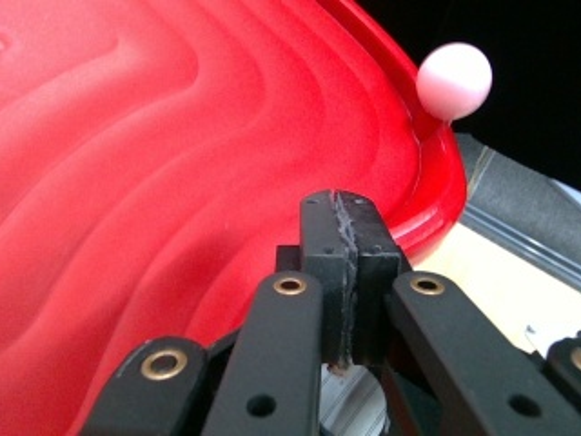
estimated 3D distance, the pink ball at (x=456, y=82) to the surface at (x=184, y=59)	0.111 meters.
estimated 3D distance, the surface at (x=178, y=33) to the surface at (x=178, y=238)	0.076 meters.
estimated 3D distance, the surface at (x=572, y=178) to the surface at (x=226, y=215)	1.465 meters.
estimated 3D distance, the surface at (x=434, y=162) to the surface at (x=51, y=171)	0.154 meters.
